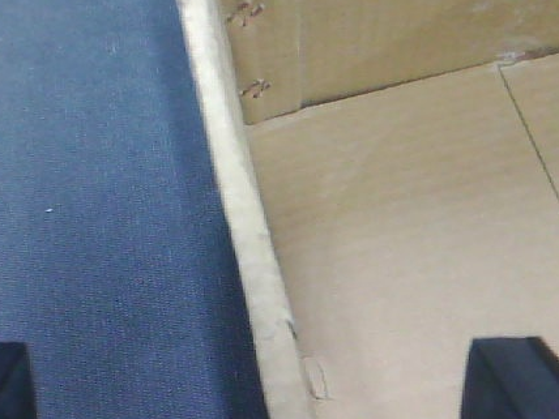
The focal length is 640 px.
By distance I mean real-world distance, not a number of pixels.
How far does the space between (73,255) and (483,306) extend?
0.223 meters

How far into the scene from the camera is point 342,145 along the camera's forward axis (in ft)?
1.144

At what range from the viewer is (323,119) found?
13.95 inches

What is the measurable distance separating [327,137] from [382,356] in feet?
0.388

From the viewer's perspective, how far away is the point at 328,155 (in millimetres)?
347

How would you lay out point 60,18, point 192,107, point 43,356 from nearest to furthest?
point 43,356 < point 192,107 < point 60,18

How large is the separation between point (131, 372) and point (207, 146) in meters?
0.139

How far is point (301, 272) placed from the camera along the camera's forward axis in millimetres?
323

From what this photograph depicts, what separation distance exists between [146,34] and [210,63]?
0.327 m

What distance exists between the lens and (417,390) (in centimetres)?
29.1

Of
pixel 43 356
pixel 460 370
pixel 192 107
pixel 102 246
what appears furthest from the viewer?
pixel 192 107

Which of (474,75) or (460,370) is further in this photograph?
(474,75)

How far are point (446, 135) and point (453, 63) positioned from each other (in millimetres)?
38

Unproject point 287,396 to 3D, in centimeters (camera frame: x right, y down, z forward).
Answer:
(0.1, 2.7, 9.4)

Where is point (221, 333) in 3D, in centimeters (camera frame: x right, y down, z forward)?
(-3.1, 6.7, 34.6)

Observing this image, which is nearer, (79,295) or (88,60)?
(79,295)

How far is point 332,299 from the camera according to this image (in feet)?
1.048

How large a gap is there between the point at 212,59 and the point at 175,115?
0.285 m

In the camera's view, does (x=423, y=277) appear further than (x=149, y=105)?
No

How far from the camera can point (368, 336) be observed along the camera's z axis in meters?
0.312

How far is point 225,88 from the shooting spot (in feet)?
0.401

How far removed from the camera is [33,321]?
1.160 ft

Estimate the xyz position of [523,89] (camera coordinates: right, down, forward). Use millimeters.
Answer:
(129, -64, 352)
